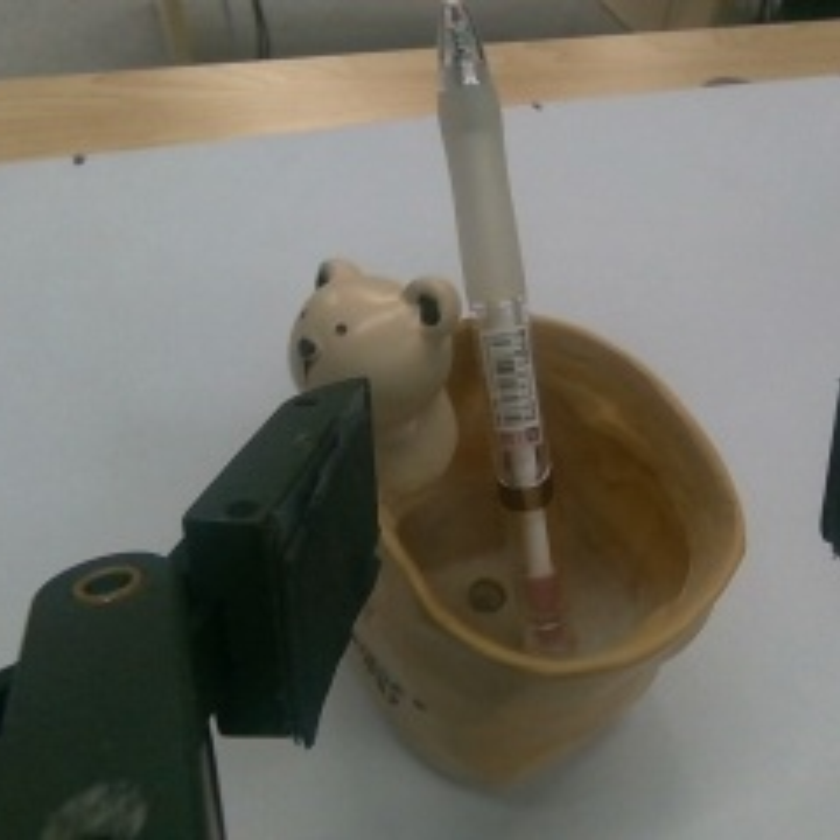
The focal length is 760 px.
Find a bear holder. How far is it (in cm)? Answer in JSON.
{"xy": [495, 708], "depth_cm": 13.0}
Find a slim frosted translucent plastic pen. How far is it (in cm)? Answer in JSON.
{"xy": [523, 446], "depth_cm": 15.3}
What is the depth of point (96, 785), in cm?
4.9
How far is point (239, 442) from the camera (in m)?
0.223
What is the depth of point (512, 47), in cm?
43.9
